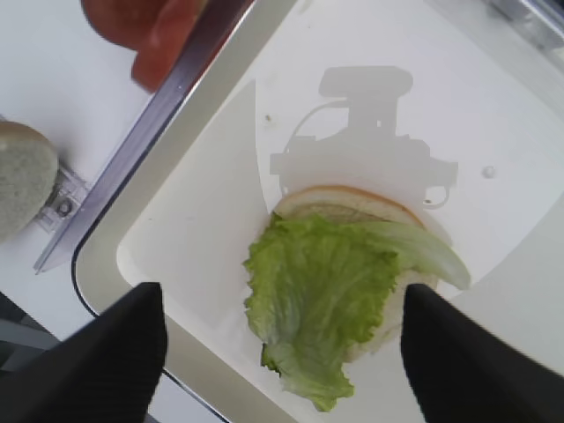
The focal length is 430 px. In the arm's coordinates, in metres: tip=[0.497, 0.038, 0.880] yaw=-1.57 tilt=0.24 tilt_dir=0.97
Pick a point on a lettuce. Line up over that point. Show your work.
Lettuce: pixel (321, 294)
Going straight down, the gripper lands at: (312, 241)
Gap right in the image ≈ 0.004 m
Gap up in the image ≈ -0.023 m
Image right, in the arm's axes = (cos(yaw), sin(yaw)) = (cos(-1.57), sin(-1.57)) = (0.001, -1.000)
Image up, in the arm's axes = (-sin(yaw), cos(yaw)) = (1.000, 0.001)
Move = gap right * image right + gap up * image up = 0.004 * (0.001, -1.000) + (-0.023) * (1.000, 0.001) = (-0.023, -0.004) m
Goal = tip + move = (0.497, 0.038) + (-0.023, -0.004) = (0.474, 0.034) m
Distance to move = sqrt((-0.023)^2 + (-0.004)^2) = 0.023 m
Lined up before the move (within 0.02 m)? 0.023 >= 0.02, so no
